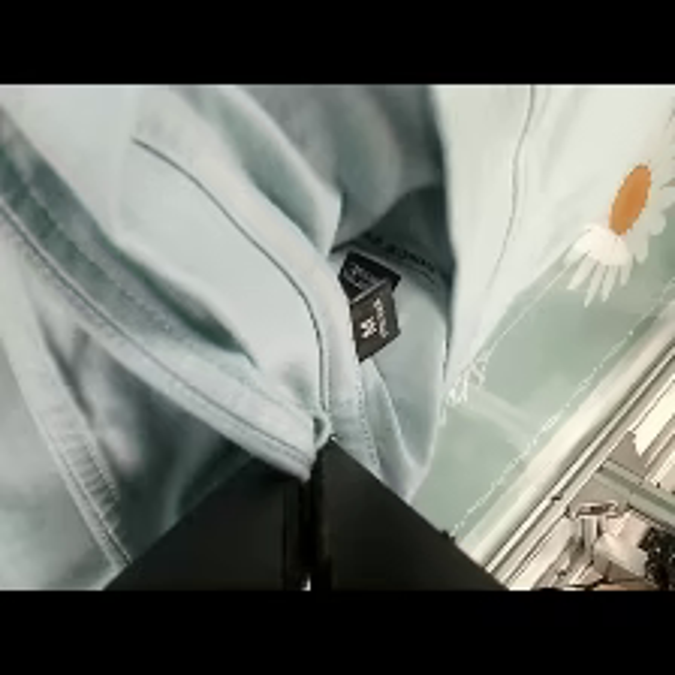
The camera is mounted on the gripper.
farther from viewpoint the spot at pixel 561,498 vs the spot at pixel 601,251 = spot at pixel 561,498
distance camera to the spot at pixel 652,251 (mm) = 439
the spot at pixel 664,390-the spot at pixel 531,323 closer to camera = spot at pixel 531,323
the spot at pixel 670,543 z-depth (mm) = 546
the spot at pixel 447,516 distance from lens (mm) = 405
